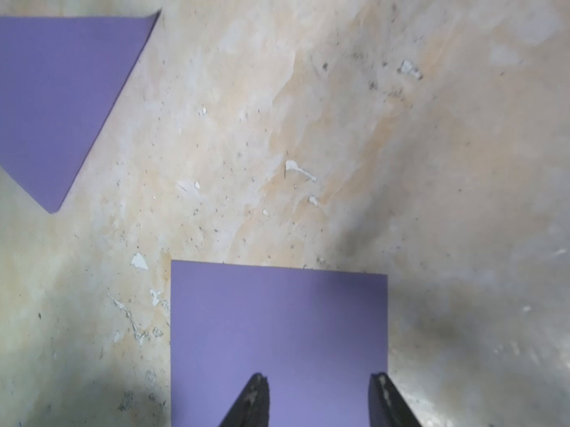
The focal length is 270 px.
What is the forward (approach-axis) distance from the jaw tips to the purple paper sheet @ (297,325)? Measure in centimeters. 4.3
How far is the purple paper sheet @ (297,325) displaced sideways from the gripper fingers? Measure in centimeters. 0.8 left
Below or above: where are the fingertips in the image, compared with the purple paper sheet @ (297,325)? below
